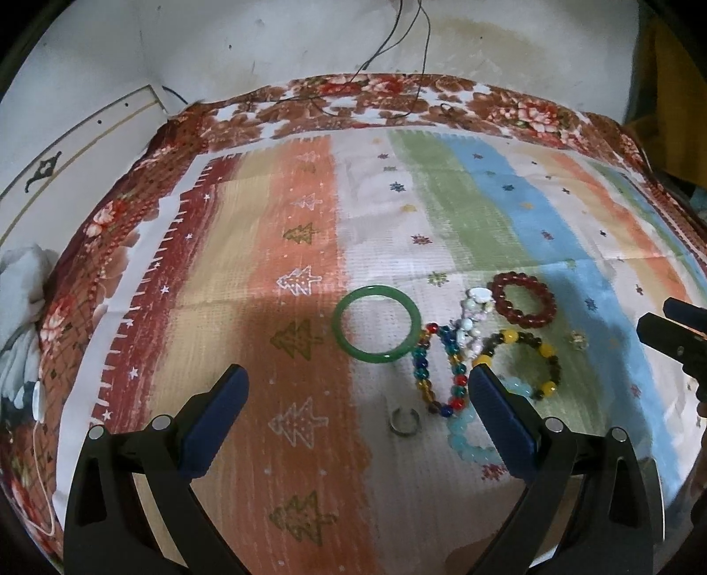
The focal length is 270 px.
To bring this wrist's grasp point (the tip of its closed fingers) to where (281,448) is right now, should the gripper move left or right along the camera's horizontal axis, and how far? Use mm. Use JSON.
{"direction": "left", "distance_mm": 53}

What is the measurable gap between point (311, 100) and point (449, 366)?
2.545 ft

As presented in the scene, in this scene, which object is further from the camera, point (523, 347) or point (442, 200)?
point (442, 200)

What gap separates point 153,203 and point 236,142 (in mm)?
256

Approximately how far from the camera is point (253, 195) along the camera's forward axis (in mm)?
363

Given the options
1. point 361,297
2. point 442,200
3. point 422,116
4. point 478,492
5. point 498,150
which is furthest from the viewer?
point 422,116

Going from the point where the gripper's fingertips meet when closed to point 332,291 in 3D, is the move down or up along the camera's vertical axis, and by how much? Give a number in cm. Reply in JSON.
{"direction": "up", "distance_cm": 3.5}

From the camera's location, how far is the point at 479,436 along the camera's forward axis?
0.163 meters

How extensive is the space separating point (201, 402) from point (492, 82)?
1179mm

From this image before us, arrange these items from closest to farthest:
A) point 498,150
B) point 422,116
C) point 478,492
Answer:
1. point 478,492
2. point 498,150
3. point 422,116

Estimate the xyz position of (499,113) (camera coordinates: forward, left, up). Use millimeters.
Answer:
(636, -448, 566)

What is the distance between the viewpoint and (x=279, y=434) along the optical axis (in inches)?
6.55

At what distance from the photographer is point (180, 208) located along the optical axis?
362 mm

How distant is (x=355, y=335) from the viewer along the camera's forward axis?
8.68 inches

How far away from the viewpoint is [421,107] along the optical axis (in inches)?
24.76

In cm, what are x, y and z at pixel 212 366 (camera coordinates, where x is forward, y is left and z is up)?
(20.1, 12.3, -6.3)

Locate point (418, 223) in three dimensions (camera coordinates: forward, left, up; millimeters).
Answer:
(313, -73, 83)

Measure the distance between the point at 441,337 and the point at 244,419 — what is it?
169mm

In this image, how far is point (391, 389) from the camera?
0.190 meters

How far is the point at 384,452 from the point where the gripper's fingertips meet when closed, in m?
0.080

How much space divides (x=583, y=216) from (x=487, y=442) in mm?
419

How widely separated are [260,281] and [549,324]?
0.295m

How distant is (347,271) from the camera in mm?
264

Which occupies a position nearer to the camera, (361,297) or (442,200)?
(361,297)

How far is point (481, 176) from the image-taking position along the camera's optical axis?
393mm

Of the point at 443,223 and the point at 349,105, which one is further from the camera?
the point at 349,105

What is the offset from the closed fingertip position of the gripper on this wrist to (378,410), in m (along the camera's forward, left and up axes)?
(0.049, -0.015, -0.049)
